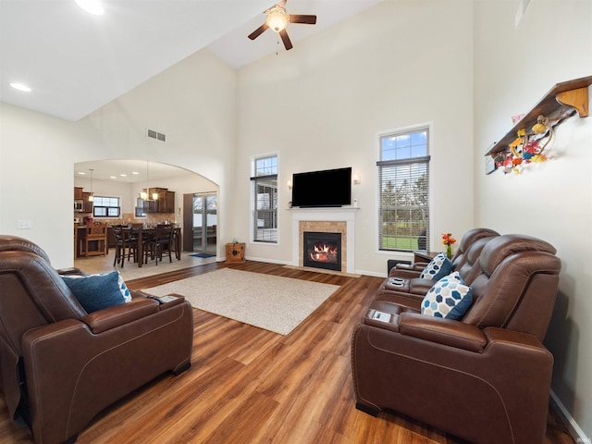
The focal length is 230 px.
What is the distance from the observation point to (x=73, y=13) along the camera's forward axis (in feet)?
5.94

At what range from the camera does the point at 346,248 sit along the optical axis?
5.11 metres

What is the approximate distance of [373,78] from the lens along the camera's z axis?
4926 mm

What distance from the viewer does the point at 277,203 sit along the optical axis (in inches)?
241

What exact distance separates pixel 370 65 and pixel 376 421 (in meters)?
5.96

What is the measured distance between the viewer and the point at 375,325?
1379 mm

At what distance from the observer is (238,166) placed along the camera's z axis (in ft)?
22.6

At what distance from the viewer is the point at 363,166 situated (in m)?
4.97

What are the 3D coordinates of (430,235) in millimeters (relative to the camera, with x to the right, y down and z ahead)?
(2607, 260, 4398)

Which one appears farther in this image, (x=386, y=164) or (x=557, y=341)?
(x=386, y=164)

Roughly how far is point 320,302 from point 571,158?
285 centimetres

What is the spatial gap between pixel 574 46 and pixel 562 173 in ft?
2.71

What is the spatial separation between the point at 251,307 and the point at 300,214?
2972 millimetres

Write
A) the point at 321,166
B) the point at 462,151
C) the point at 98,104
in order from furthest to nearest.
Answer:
the point at 321,166, the point at 462,151, the point at 98,104

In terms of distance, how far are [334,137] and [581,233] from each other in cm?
452

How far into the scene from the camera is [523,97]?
2.23 metres

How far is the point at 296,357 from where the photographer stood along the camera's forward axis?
2.06 m

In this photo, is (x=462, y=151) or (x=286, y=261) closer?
(x=462, y=151)

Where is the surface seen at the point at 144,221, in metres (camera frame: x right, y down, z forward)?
(-6.58, -0.02, 9.88)

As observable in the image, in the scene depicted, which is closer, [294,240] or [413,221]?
[413,221]

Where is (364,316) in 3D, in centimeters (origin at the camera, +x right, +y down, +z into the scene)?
(44, 61, 146)

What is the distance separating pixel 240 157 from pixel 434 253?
5.60m

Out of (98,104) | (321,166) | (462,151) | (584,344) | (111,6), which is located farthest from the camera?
(321,166)
